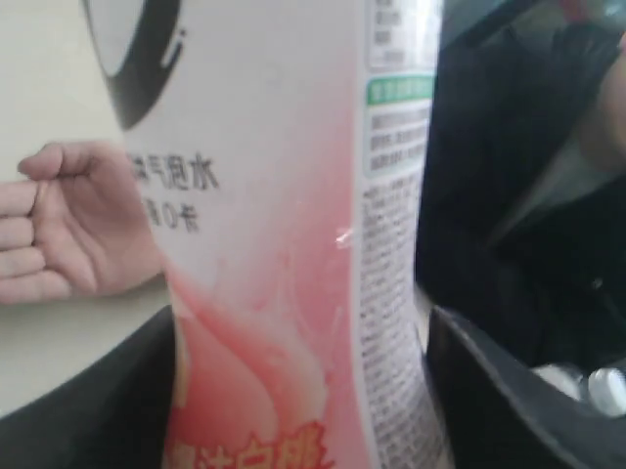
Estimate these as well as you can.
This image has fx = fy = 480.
### Which one is closer up, the spot at pixel <470, 427> or the spot at pixel <30, 324>? Tell me briefly.
Going with the spot at pixel <470, 427>.

### What's the depth to the spot at pixel <171, 360>? Tell me briefly.
Roughly 9.9 cm from the viewpoint.

### i need the depth for the spot at pixel <231, 326>
Tell me briefly.
Maybe 7.7 cm.

### how far away is the spot at pixel <346, 453> from the camera in this shot
Tell me briefly.
Looks like 8.2 cm.

### Could you estimate how far the spot at pixel <230, 359> is from the camera? Tell me briefly.
7.8 cm or so.

### Tell me the distance from the viewpoint to the spot at pixel <194, 198>. Tell me briefly.
The spot at pixel <194, 198> sits about 7.1 cm away.

### How far off is the spot at pixel <171, 360> from the spot at pixel <346, 453>? Tell me briefly.
About 4.0 cm apart.

### How far does the spot at pixel <194, 198> sit from the spot at pixel <470, 427>? Tell me briefly.
approx 6.7 cm

